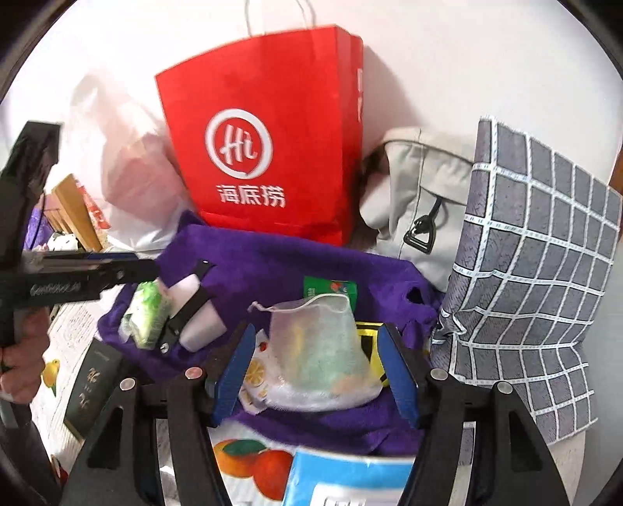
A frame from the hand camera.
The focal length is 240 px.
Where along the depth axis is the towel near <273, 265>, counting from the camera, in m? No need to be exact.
The range from the camera to the towel near <273, 265> is 0.30 m.

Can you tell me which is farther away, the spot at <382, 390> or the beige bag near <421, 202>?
When the spot at <382, 390> and the beige bag near <421, 202> are compared by camera distance, the farther is the beige bag near <421, 202>.

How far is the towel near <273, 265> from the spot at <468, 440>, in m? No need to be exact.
The segment joining the towel near <273, 265> and the spot at <468, 440> has a length of 0.29 m.

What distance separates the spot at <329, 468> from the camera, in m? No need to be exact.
In camera coordinates, the spot at <329, 468> has a depth of 0.11 m.

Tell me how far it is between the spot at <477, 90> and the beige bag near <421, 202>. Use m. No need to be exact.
The distance separating the spot at <477, 90> and the beige bag near <421, 202> is roughly 0.19 m.

